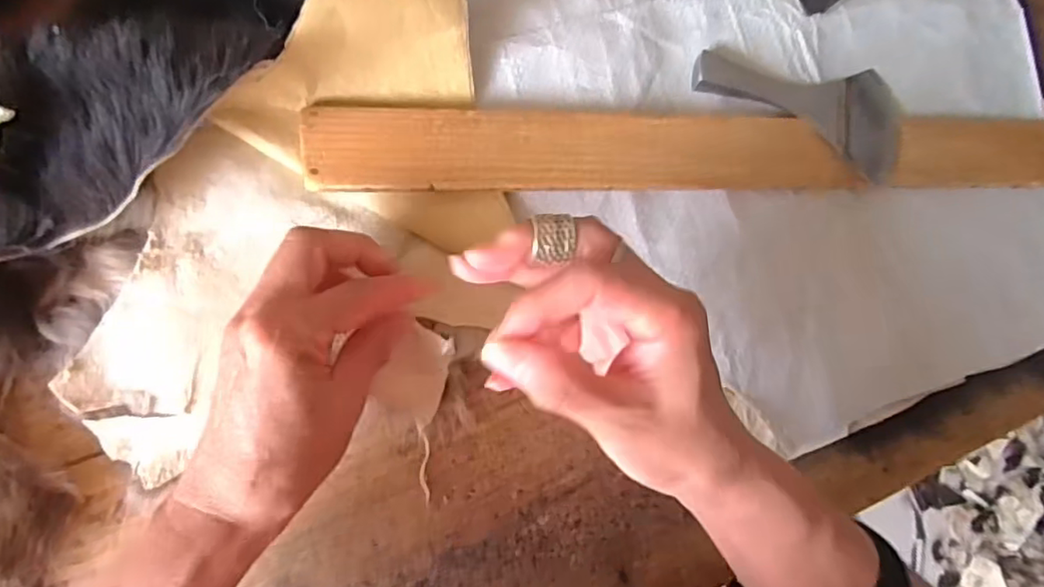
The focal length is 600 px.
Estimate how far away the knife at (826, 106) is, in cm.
38.9
